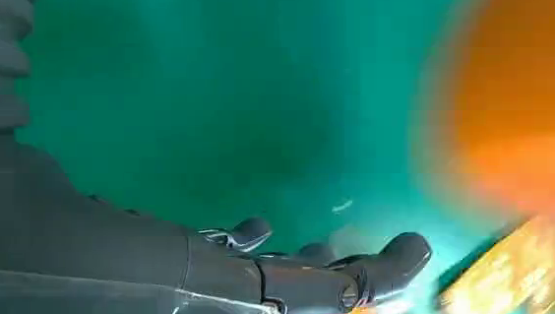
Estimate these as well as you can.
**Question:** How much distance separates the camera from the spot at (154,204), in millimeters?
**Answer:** 216 mm.

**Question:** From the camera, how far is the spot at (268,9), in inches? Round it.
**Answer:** 8 in.

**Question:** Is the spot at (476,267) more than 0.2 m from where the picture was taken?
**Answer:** Yes.

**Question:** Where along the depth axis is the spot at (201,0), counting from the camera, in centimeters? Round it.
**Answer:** 18 cm.

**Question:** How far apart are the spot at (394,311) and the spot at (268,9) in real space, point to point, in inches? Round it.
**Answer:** 10 in.

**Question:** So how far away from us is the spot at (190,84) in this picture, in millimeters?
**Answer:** 196 mm.

